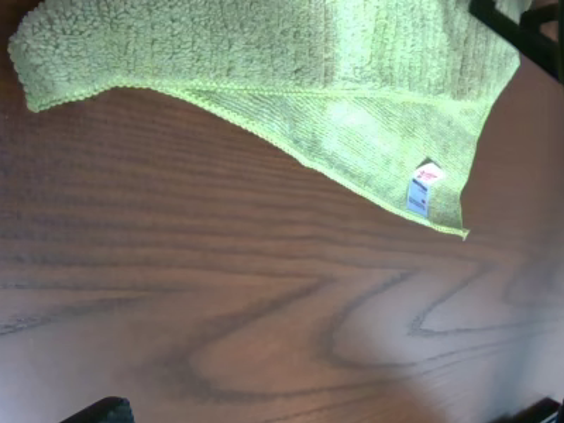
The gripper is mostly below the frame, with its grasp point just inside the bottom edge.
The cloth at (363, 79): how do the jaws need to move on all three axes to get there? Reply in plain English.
Should be 1.4 centimeters to the right, 4.9 centimeters up and 19.0 centimeters forward.
